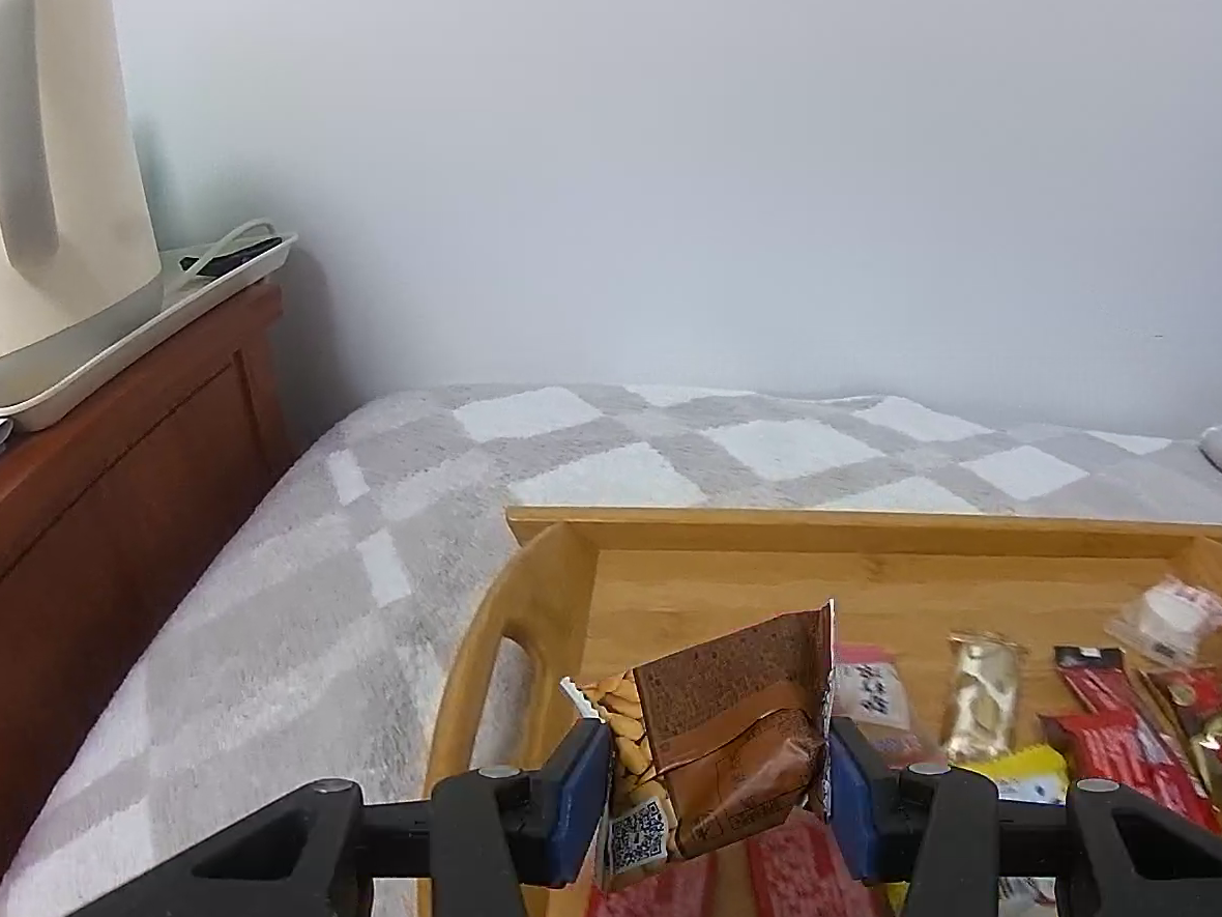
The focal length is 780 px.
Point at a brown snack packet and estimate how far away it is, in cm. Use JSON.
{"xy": [721, 726], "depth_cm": 14.9}
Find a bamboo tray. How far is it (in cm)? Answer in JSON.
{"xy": [606, 591], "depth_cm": 33.2}
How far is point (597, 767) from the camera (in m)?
0.130
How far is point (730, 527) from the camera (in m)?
0.350
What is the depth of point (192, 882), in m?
0.061
